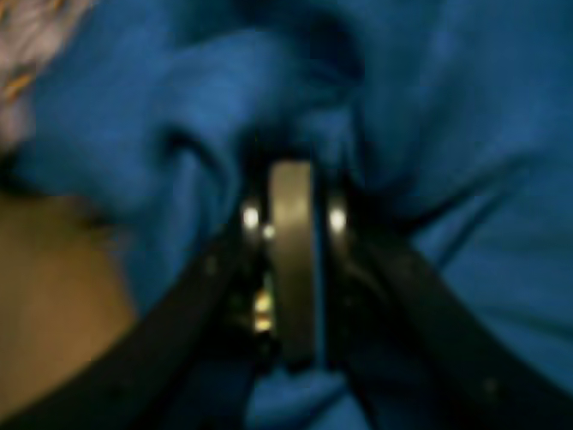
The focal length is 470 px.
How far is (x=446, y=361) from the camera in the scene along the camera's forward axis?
0.196ft

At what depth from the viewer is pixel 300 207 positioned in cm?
9.5

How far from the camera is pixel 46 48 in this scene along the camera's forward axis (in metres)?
0.175

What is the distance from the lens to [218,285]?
0.263 feet

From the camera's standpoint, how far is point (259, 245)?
3.73 inches

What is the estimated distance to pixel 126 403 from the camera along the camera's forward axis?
0.056 m
